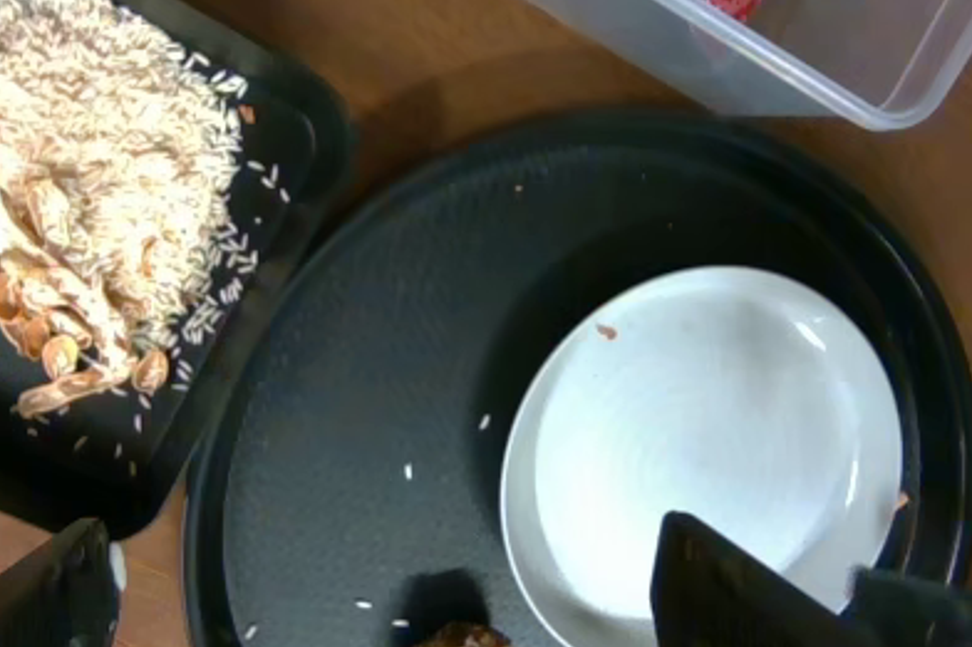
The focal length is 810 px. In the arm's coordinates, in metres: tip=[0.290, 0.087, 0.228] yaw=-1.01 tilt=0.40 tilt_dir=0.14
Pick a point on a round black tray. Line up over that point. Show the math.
Round black tray: pixel (601, 199)
Where the gripper would land: (290, 305)
Error right in the image ≈ 0.131 m
Error up in the image ≈ 0.044 m
Image right, in the arm's axes = (cos(yaw), sin(yaw)) = (cos(-1.01), sin(-1.01)) = (0.532, -0.847)
Image up, in the arm's axes = (-sin(yaw), cos(yaw)) = (0.847, 0.532)
Move = error right · image right + error up · image up = 0.131 · (0.532, -0.847) + 0.044 · (0.847, 0.532) = (0.107, -0.088) m
New position = tip + move = (0.290, 0.087) + (0.107, -0.088) = (0.397, -0.001) m
Length of the move = √(0.107² + (-0.088)²) = 0.139 m
Lined up before the move (within 0.02 m)? 0.139 ≥ 0.02, so no
